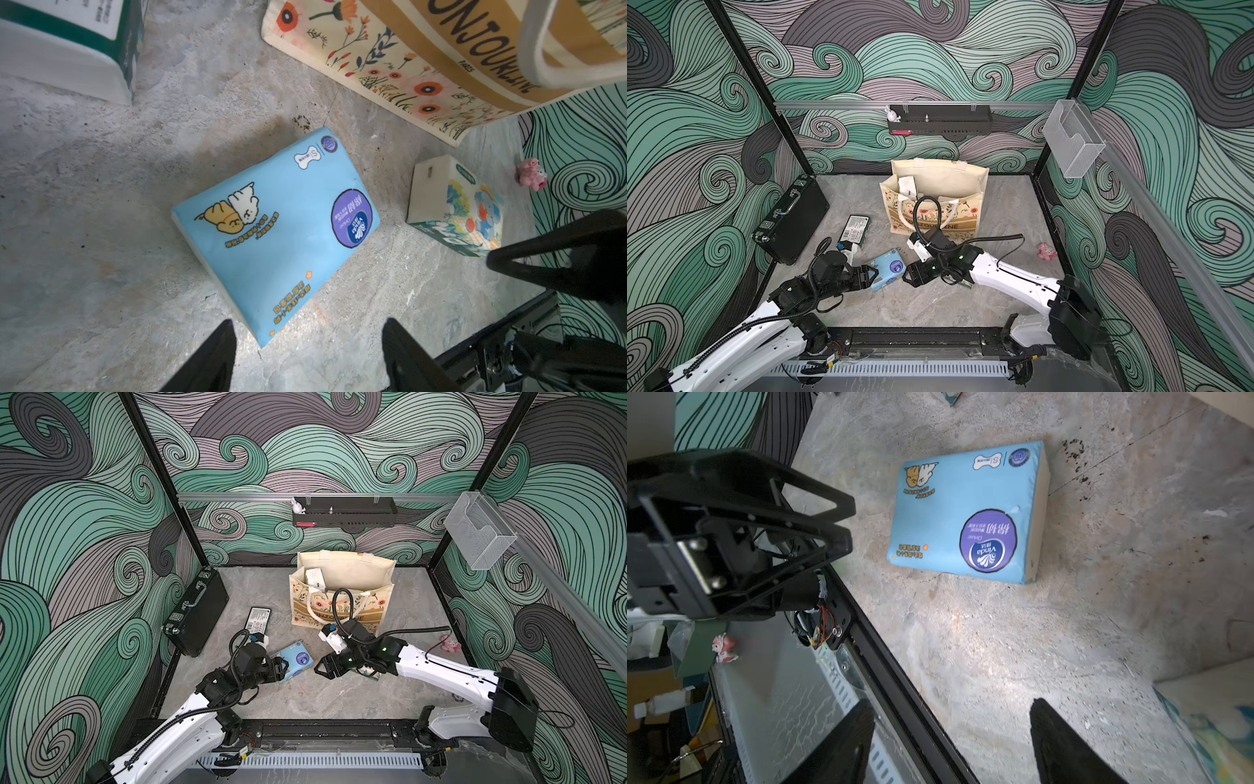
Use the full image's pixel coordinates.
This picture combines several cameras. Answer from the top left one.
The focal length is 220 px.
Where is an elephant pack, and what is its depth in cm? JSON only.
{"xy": [454, 207], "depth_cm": 26.6}
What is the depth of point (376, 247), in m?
0.27
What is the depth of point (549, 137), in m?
0.58
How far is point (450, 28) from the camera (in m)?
0.19
